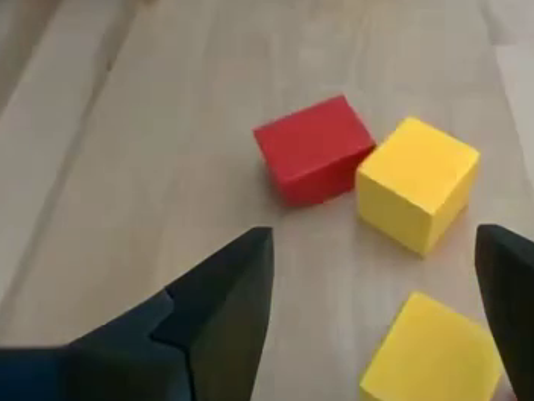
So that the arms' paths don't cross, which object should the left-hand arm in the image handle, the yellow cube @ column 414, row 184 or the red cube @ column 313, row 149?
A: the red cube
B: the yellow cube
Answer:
A
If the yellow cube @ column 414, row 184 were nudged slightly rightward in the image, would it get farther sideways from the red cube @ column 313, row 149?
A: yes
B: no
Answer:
A
